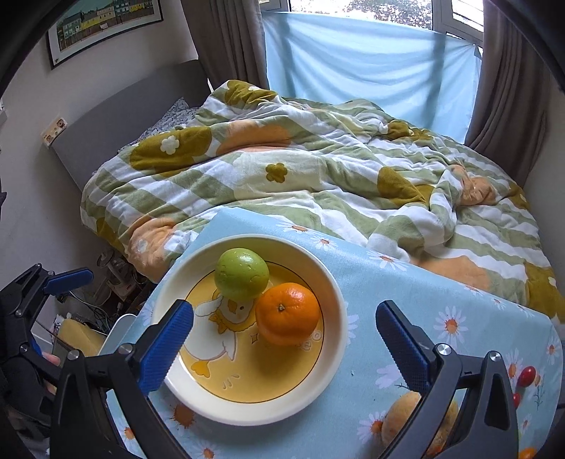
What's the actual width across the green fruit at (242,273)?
5.3 centimeters
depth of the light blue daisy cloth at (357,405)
15.7 centimeters
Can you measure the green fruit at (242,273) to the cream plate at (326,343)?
10.3 centimeters
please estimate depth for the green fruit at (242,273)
19.8 centimeters
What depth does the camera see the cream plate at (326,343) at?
18.5 centimeters
